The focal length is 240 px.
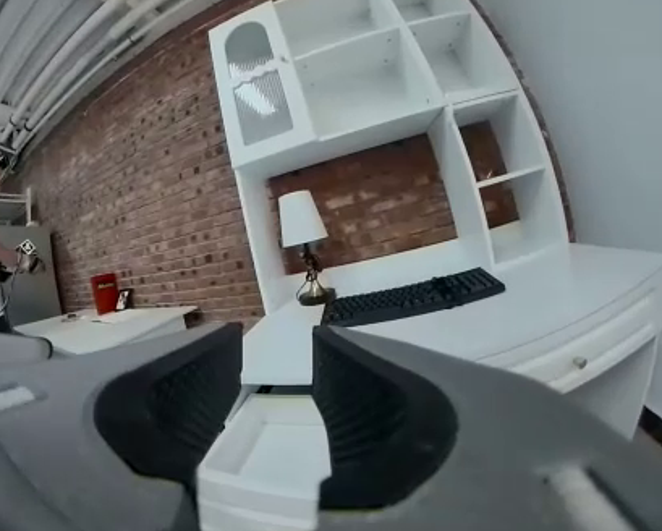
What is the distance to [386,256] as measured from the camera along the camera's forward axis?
95.0 centimetres

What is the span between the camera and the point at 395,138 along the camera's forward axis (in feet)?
2.80

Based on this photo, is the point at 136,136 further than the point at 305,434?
Yes

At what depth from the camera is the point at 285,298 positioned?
37.86 inches

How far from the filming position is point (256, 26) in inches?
23.63

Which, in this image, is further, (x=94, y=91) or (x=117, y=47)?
(x=94, y=91)

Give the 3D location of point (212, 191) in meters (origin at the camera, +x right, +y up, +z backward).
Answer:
(-0.579, 0.351, -1.067)

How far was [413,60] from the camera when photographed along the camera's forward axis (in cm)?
62.8

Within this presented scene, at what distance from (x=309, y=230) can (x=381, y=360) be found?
72.0cm

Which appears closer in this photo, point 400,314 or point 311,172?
point 400,314

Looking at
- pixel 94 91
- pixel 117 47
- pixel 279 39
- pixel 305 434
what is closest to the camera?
pixel 305 434

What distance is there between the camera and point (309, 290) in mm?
860

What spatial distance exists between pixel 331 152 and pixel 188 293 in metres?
1.02

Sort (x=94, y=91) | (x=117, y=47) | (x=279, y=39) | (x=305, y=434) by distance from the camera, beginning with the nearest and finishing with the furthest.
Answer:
(x=305, y=434) < (x=279, y=39) < (x=117, y=47) < (x=94, y=91)

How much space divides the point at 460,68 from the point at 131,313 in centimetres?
202.0

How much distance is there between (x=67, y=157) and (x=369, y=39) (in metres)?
2.43

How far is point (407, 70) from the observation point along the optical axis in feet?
2.31

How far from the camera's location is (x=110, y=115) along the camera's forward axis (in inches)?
41.66

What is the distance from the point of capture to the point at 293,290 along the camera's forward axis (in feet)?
3.30

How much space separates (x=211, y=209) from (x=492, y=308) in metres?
1.16

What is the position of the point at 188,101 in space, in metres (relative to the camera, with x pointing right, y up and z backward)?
(-0.767, 0.889, -0.989)

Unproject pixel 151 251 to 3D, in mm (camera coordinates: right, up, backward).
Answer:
(-1023, 38, -1177)

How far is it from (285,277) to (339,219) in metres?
0.33
